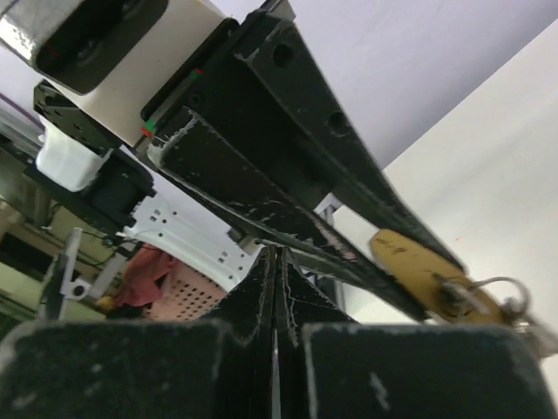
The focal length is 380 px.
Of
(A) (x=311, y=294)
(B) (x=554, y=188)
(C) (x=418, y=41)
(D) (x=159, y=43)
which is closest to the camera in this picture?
(A) (x=311, y=294)

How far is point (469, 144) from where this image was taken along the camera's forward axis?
1.921 ft

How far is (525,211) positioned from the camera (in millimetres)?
434

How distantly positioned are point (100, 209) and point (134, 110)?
0.364m

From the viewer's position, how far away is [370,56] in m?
0.678

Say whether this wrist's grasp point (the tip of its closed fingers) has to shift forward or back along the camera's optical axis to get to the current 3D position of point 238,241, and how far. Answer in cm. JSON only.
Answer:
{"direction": "forward", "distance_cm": 4.7}

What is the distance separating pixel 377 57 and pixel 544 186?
14.67 inches

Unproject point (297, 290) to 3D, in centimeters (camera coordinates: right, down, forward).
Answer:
(0.5, 2.1, 9.8)

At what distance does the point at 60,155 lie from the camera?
1.217 feet

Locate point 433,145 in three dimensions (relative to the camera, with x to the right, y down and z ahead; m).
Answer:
(0.274, -0.113, 0.663)

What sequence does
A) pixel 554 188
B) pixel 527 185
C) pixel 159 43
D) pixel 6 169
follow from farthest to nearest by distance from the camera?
pixel 6 169
pixel 527 185
pixel 554 188
pixel 159 43

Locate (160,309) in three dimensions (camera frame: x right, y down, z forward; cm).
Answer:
(-31.0, 26.2, 98.7)

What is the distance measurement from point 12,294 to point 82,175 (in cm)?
475.5

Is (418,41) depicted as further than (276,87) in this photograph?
Yes

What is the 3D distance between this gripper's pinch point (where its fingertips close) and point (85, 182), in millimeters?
351

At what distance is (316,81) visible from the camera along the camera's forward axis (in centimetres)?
13.5

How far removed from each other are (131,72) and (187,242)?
390mm

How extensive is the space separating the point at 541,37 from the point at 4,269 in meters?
5.032

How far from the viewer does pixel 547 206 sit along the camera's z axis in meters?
0.415

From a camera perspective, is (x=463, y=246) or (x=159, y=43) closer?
(x=159, y=43)

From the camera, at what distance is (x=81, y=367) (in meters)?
0.032

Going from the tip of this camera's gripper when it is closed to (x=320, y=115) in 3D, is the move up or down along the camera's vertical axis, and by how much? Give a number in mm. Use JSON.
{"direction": "up", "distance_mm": 52}

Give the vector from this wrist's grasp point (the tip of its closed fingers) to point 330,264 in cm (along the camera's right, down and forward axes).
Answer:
(2.4, 0.7, 1.4)

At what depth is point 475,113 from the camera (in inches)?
24.38

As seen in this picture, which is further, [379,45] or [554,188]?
[379,45]

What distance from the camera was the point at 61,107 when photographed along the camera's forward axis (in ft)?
0.783

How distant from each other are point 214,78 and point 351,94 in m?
0.631
